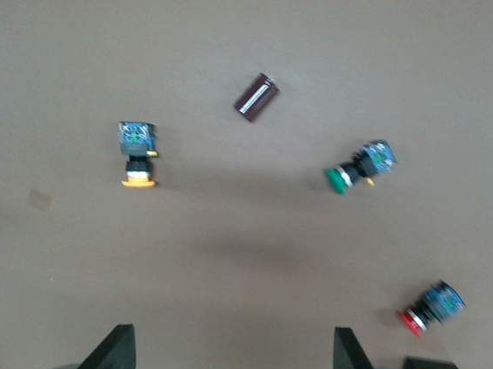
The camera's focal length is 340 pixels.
Question: Report the longest visible dimension of the red button. A rough figure will do. Don't use digits.
Answer: eight centimetres

Question: Distance of the red button from the lens? A rough figure will do. Don't use digits.
Answer: forty-five centimetres

